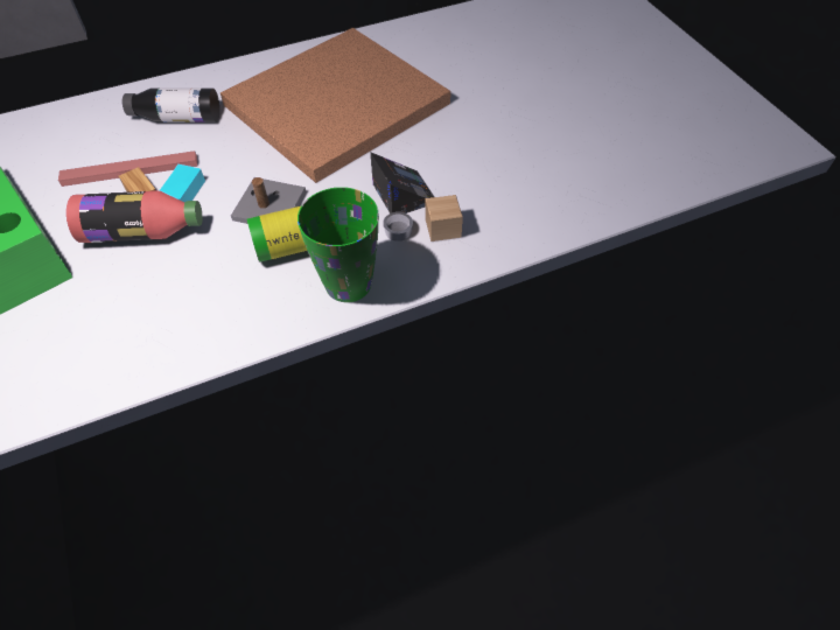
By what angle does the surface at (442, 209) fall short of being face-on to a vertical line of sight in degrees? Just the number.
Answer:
0
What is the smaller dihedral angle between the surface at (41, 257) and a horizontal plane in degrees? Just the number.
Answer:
90
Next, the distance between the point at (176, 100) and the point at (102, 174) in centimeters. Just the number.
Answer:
14
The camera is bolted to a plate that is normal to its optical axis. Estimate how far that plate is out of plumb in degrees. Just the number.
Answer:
55
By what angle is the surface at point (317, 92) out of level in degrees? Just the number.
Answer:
0
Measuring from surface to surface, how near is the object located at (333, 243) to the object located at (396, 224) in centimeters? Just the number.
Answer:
5
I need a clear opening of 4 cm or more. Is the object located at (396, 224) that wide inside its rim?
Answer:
no
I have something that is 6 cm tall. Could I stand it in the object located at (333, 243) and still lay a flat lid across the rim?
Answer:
yes
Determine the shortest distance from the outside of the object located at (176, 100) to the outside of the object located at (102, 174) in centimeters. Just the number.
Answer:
6
